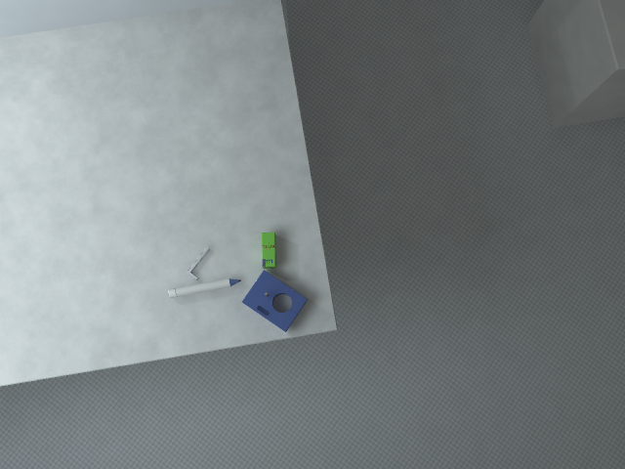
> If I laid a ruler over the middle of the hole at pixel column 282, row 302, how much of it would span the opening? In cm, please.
3.8 cm.
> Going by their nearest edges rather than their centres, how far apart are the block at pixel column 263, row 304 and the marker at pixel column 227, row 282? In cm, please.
2.8 cm.
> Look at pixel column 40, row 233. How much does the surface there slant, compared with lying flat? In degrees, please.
0 deg.
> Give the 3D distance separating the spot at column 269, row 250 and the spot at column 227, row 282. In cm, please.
10.6 cm.
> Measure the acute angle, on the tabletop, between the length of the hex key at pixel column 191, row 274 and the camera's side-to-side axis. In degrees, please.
53 deg.
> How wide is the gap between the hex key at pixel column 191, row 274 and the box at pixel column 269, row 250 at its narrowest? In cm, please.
10.8 cm.
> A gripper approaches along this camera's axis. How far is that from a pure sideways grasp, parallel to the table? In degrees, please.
79 deg.
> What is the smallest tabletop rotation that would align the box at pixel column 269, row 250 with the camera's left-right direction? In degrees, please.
88 deg.
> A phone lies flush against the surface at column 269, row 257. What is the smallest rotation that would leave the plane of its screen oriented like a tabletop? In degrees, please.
0 deg.
